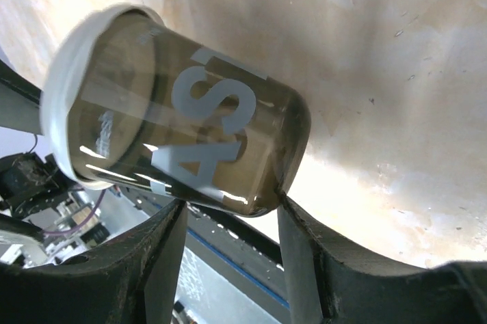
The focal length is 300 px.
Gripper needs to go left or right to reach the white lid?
left
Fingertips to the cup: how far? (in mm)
57 mm
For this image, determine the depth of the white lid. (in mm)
105 mm
